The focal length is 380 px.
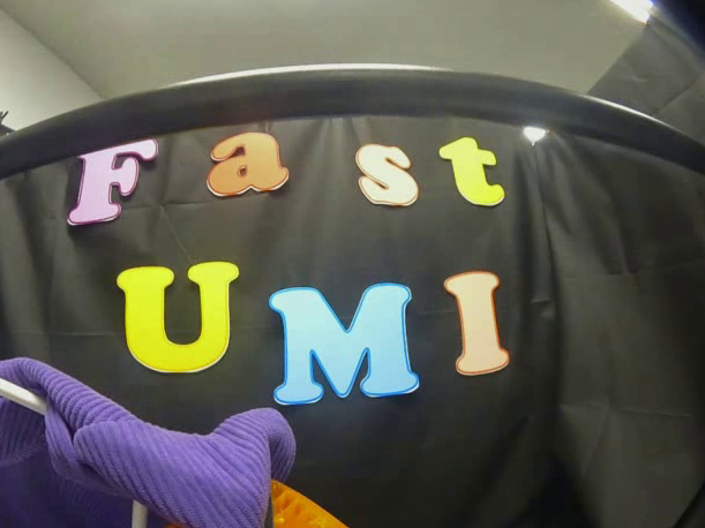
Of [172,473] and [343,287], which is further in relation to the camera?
[343,287]

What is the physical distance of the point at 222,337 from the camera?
0.84 meters

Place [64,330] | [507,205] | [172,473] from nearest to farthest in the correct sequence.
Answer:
[172,473] → [64,330] → [507,205]

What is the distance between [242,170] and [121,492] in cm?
104.3

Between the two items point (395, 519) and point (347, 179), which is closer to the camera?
point (395, 519)

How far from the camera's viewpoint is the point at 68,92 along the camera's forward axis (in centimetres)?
175.2

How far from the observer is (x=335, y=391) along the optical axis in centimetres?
84.0

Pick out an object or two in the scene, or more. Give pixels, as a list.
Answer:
- rail [320, 95]

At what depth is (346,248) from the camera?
0.97 meters

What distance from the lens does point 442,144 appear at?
45.68 inches

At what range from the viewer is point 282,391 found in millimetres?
813

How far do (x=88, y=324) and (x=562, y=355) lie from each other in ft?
4.30

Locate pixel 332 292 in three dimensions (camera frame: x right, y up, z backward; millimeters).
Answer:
(-49, -80, -927)

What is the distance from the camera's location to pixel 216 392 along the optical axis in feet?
2.58

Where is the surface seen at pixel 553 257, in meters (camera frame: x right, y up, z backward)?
(0.634, 0.044, -1.039)

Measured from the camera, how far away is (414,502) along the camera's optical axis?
0.80m

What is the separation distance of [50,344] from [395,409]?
966mm

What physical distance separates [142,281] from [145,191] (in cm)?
32.1
